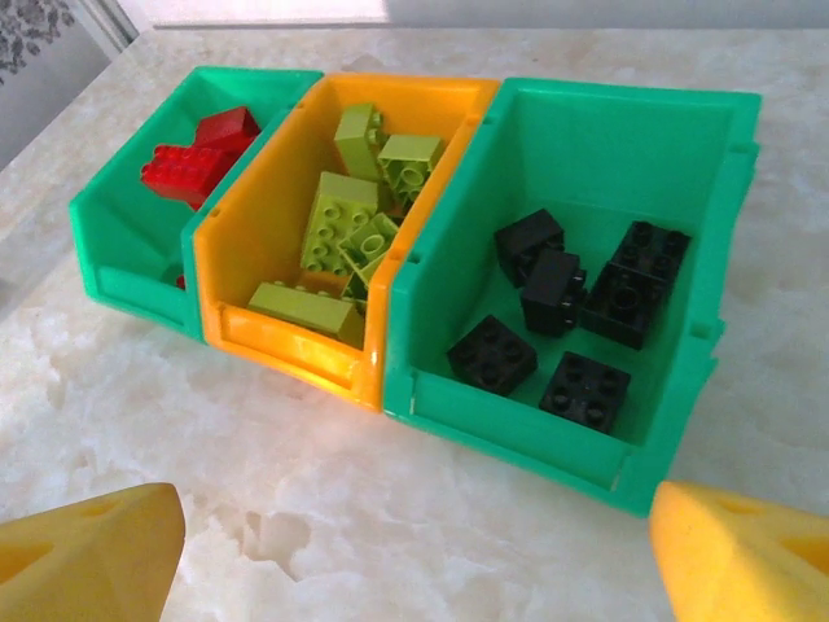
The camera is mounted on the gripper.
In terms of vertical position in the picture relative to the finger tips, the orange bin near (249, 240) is further up.
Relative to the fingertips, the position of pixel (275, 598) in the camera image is lower.
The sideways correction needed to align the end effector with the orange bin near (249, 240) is 9.4 centimetres to the left.
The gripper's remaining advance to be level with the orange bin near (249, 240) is 21.2 centimetres.
